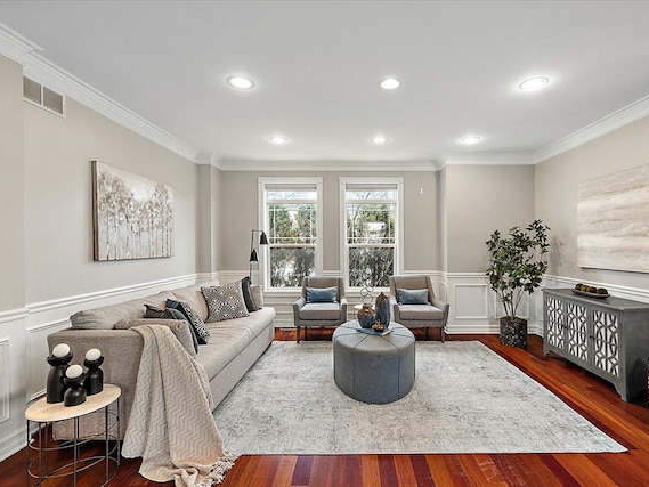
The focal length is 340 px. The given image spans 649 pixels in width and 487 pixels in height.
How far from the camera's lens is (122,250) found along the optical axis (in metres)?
3.32

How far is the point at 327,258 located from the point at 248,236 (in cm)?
135

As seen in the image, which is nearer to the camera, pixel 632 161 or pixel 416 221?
pixel 632 161

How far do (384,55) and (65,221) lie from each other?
9.06 ft

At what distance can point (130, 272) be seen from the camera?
3498 mm

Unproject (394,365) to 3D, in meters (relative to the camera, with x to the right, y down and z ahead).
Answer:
(0.58, 1.02, 2.86)

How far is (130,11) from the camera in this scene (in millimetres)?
1896

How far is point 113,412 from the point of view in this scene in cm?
221

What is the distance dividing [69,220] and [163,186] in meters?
1.42

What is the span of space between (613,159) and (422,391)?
10.3 feet

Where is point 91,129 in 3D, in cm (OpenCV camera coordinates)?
(-205, -100, 299)

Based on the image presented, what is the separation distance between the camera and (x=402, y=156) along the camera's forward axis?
518 centimetres

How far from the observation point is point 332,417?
264 centimetres

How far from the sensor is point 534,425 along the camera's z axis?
2521 mm

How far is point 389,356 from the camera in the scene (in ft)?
9.31

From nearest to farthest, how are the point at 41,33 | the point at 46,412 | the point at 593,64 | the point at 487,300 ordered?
the point at 46,412, the point at 41,33, the point at 593,64, the point at 487,300

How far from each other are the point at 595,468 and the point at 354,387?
5.36 ft

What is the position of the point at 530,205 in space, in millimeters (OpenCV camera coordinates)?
(3063, -558, 5073)

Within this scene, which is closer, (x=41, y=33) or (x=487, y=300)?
(x=41, y=33)

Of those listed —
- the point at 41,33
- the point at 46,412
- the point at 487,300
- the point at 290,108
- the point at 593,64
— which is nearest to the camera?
the point at 46,412

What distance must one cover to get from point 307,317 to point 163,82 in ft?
10.2

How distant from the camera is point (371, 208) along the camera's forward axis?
5.66 m

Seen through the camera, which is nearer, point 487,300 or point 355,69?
point 355,69
